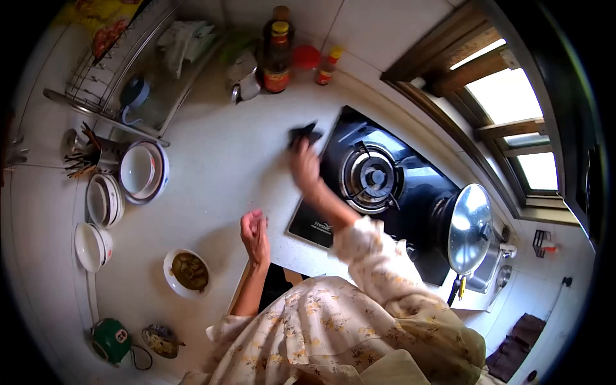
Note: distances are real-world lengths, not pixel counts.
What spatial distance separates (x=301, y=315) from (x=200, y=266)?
1.149 feet

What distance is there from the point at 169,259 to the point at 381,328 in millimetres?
542

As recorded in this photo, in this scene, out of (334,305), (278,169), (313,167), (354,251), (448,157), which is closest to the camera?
(334,305)

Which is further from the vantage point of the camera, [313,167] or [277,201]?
[277,201]

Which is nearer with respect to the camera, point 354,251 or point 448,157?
point 354,251

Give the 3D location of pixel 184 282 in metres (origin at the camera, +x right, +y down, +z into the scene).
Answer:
(-0.340, 0.256, 0.470)

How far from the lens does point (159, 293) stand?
18.13 inches

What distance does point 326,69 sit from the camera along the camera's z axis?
45.6cm

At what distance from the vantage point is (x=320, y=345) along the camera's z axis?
7.59 inches

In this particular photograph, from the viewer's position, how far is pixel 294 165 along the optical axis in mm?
463

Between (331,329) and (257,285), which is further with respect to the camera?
(257,285)

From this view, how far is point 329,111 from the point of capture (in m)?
0.547

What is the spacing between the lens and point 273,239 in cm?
53.3

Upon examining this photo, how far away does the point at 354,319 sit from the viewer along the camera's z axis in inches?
8.50

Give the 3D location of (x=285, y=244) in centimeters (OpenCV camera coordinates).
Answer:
(-3.9, 13.6, 53.8)

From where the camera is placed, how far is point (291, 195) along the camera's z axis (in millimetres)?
533

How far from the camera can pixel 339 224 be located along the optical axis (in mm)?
382

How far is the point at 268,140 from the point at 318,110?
174mm

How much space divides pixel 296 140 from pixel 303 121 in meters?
0.068

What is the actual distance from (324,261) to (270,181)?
280 millimetres

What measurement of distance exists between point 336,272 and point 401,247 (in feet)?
0.941

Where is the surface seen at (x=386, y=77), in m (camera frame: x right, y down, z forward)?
(0.235, -0.317, 0.431)

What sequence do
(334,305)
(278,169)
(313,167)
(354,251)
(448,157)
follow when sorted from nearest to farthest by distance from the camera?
(334,305) < (354,251) < (313,167) < (278,169) < (448,157)
